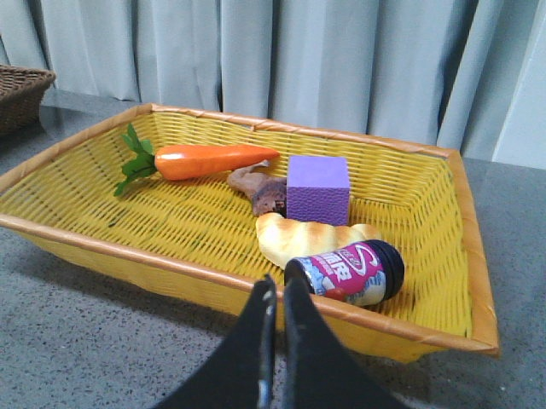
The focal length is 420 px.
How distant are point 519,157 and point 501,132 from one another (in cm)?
4.6

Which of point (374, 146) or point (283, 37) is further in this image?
point (283, 37)

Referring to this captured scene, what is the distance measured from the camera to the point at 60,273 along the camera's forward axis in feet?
1.18

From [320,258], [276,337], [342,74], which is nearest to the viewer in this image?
[276,337]

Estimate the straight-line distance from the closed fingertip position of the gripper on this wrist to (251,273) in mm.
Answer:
249

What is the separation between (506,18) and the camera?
54.6cm

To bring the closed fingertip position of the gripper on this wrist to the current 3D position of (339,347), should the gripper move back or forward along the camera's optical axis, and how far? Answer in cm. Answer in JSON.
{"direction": "back", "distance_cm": 3.9}

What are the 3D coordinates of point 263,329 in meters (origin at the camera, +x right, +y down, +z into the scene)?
(-0.003, 0.027, 0.086)

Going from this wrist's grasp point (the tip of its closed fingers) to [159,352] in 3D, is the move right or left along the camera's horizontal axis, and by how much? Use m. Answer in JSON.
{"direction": "left", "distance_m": 0.083}

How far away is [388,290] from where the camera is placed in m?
0.31

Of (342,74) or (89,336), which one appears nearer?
(89,336)

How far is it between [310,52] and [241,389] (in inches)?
24.15

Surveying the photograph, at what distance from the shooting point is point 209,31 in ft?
2.09

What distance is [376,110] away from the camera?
659mm

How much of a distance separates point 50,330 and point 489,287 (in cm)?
30.2

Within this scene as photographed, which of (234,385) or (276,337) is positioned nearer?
(234,385)

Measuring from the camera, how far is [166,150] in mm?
477

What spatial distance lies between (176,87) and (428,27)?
1.304 ft

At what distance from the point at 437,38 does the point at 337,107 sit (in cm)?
16.5

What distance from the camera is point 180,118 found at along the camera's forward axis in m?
0.54

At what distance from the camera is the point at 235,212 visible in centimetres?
44.8

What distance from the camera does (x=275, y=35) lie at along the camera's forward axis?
0.65 metres

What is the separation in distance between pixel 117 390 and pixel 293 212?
20.9 centimetres

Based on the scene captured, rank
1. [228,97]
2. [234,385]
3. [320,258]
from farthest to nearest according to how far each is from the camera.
[228,97] → [320,258] → [234,385]

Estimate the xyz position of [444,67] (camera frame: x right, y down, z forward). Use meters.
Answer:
(0.234, -0.178, 0.586)

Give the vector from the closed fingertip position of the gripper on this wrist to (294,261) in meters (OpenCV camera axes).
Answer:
(0.013, 0.016, 0.186)

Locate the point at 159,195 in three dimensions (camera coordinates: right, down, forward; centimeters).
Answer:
(-13.1, 0.0, 46.6)
